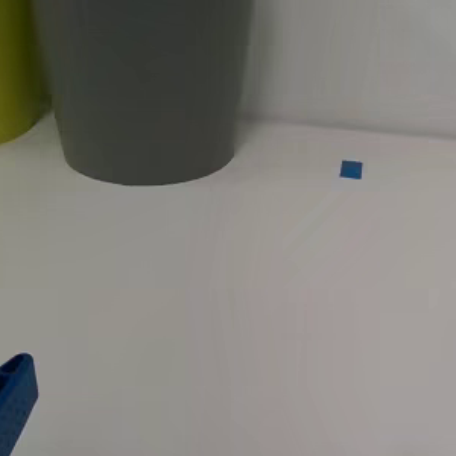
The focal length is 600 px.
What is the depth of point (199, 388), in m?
0.295
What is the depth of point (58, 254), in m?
0.396
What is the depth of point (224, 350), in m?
0.322
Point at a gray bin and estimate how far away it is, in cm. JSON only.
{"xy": [143, 20], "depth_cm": 42.7}
